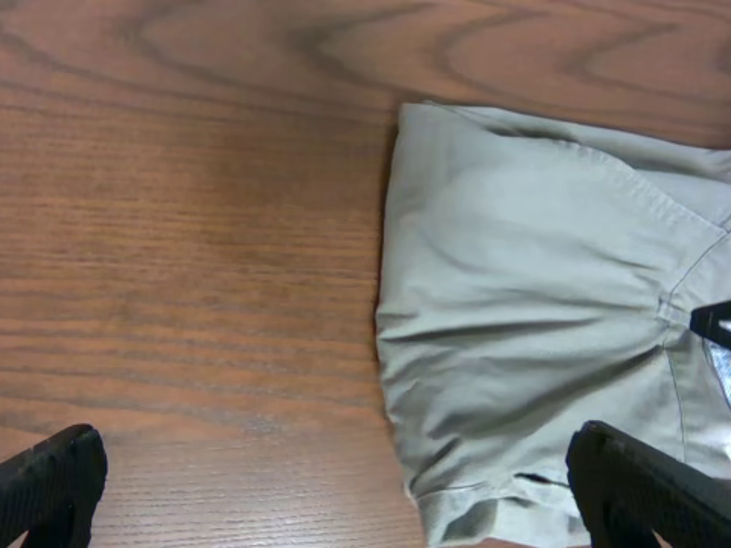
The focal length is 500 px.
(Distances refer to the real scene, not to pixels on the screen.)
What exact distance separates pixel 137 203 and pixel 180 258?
0.041m

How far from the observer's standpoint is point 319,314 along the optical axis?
299 mm

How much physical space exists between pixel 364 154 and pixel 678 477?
27.5 cm

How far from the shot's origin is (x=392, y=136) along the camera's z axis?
0.328m

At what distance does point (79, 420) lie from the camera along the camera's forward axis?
261 mm

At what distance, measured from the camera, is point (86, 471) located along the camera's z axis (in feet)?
0.279

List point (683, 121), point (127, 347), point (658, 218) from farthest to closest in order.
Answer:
1. point (683, 121)
2. point (658, 218)
3. point (127, 347)

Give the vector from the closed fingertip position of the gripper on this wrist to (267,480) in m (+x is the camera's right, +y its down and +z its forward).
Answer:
(-0.050, 0.083, 0.183)

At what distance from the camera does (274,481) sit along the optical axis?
0.278 meters

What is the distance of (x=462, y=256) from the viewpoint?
0.309m

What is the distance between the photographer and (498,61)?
356 millimetres

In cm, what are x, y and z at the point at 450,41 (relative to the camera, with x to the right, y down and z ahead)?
(5.9, -16.3, 35.0)

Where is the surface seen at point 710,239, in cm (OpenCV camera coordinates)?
(23.5, -2.3, 34.8)

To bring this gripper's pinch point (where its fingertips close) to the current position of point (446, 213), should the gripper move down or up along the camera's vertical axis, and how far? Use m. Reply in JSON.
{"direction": "up", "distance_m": 0.071}

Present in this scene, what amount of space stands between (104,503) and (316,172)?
0.224 m

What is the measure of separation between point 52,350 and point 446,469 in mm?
231

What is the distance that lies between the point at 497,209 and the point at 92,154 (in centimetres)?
24.7

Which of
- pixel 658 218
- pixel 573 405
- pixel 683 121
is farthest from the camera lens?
pixel 683 121

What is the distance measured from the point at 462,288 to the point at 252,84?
0.609ft

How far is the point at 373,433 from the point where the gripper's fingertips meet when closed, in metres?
0.209

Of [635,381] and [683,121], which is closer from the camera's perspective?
[635,381]

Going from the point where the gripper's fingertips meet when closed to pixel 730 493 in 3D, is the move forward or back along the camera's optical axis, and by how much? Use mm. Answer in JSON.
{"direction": "back", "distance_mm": 26}

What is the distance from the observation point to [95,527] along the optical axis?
255 millimetres

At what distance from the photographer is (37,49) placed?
0.287 metres

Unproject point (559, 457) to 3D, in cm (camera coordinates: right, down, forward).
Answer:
(11.4, 10.8, 29.6)

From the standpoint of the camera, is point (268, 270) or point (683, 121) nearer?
point (268, 270)
